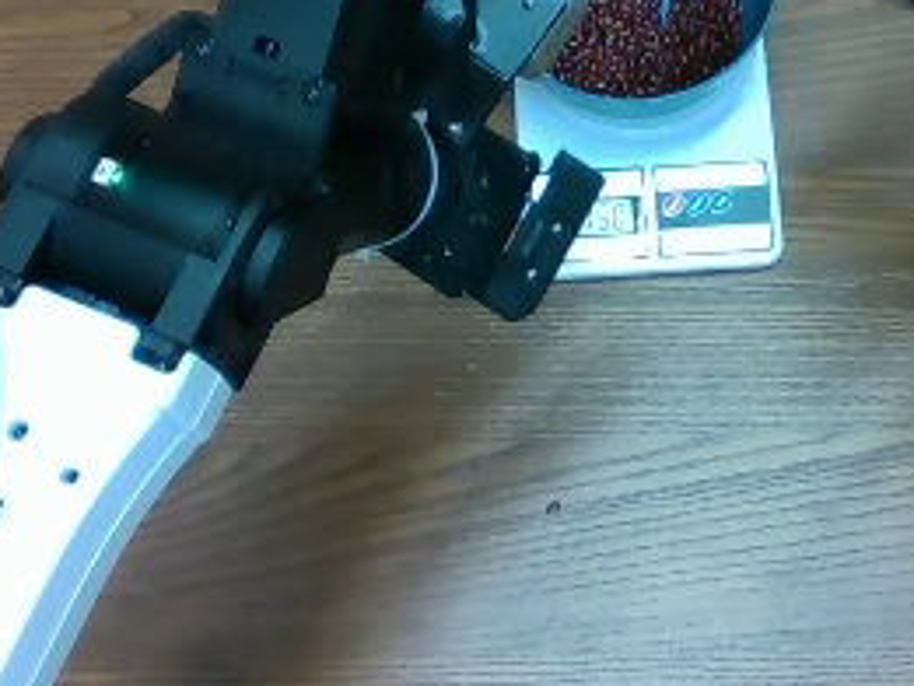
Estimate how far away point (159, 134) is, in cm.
44.2
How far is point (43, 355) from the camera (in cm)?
41.9
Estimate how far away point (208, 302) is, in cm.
42.2
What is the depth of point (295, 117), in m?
0.481
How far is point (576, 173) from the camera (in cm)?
61.1
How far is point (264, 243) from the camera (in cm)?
44.2
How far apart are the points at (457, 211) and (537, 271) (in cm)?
4.0
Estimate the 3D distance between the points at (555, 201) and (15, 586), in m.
0.268
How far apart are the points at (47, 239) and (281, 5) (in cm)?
10.0
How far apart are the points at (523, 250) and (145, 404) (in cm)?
22.1
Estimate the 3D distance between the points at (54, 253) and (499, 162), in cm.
20.0
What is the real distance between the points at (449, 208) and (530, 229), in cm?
3.3
